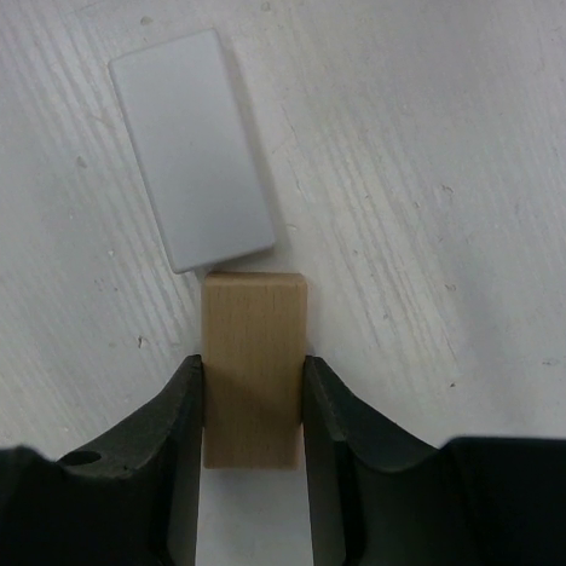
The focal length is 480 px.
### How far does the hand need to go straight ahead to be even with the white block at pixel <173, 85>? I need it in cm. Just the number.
4

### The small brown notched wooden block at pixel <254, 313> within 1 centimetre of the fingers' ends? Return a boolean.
false

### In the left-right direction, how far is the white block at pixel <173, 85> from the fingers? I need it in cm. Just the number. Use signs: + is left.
2

